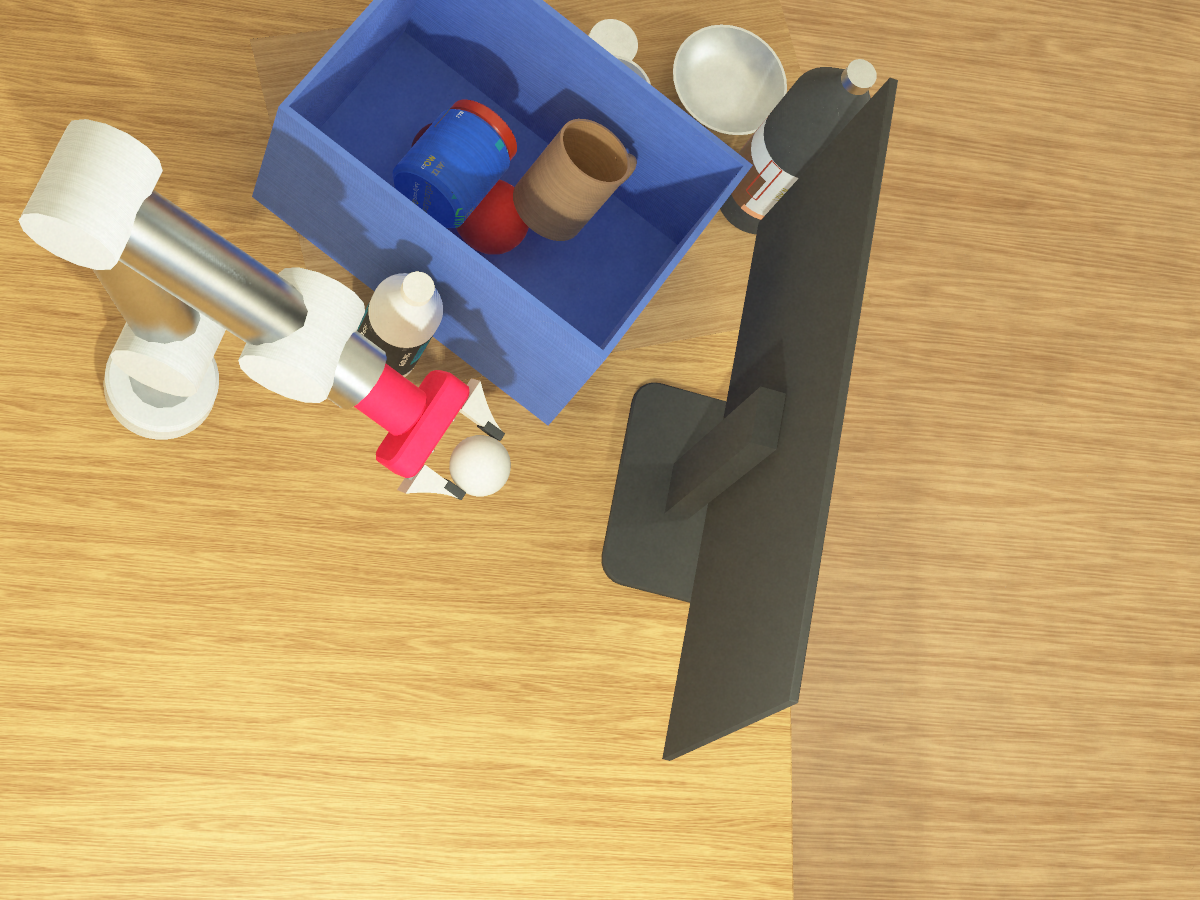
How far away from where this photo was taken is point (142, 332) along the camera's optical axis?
6.144 ft

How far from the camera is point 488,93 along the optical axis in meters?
2.267

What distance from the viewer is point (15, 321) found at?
2.079 m

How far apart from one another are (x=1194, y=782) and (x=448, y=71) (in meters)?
1.519

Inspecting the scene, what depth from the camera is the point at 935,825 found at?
289.8 centimetres

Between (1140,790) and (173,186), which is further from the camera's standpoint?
(1140,790)

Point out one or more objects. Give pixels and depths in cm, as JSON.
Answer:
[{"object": "jar", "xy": [456, 162], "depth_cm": 207.8}, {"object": "bottle", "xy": [403, 318], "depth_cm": 201.8}]

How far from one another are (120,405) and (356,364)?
0.301 m

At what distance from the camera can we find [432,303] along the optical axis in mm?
2026

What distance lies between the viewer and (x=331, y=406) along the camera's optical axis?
214.0 centimetres

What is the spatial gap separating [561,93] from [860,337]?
1.000 metres

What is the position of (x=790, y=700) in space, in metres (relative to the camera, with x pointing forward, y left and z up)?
(1.727, -0.153, -0.202)

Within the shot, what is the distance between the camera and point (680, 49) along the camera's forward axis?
7.606ft

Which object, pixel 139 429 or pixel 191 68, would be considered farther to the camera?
pixel 191 68

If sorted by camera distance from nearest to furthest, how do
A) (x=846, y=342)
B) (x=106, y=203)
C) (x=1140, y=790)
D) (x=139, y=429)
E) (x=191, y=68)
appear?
(x=106, y=203) → (x=846, y=342) → (x=139, y=429) → (x=191, y=68) → (x=1140, y=790)

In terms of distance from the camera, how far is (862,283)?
6.057 ft

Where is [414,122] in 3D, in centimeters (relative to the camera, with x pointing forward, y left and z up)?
(224.3, 19.4, 34.2)

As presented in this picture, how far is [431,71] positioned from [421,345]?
14.15 inches
